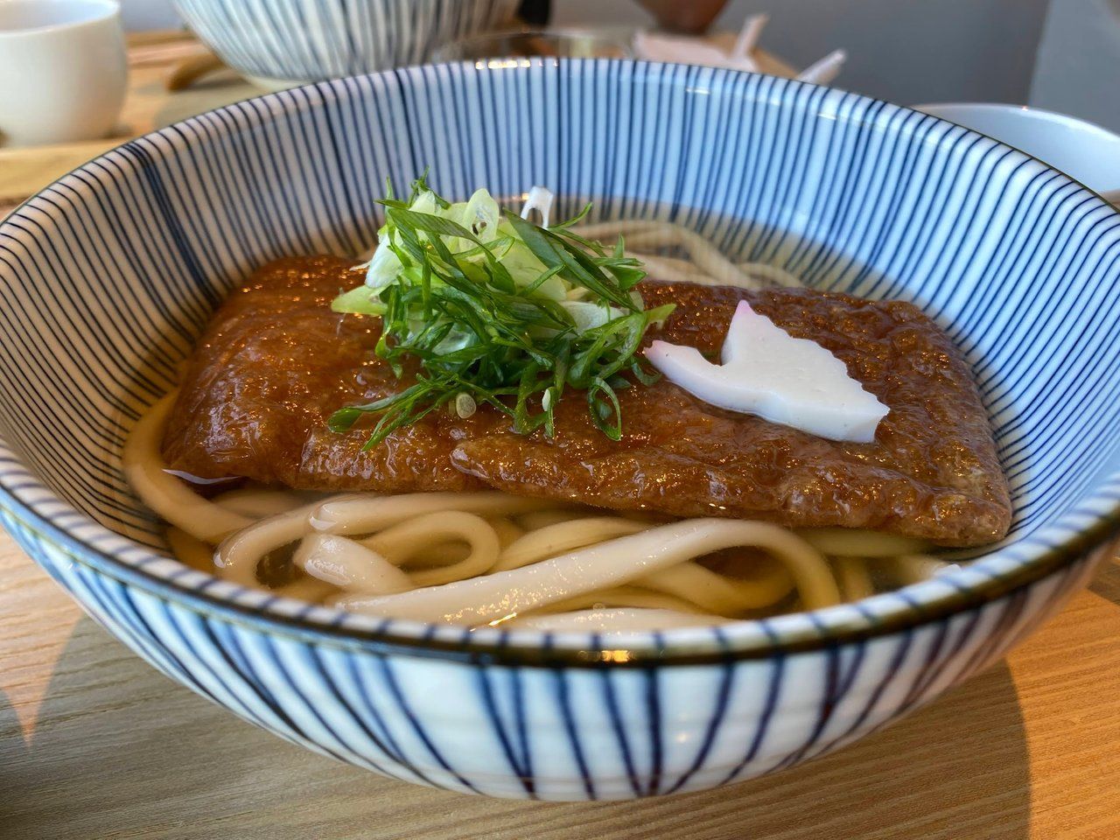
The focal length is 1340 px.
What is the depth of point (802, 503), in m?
0.205
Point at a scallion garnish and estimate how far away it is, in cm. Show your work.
Pixel: (497, 316)
Edges: (339, 296), (642, 336)
Apparent size = √((642 − 339)² + (336 − 296)²) = 306 px
Physical size ≈ 5.0 cm
Distance from the camera = focal length × physical size ÷ apparent size = 1340 × 5.0 ÷ 306 = 21.9 cm
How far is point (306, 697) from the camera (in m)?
0.151
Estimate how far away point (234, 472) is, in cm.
21.9
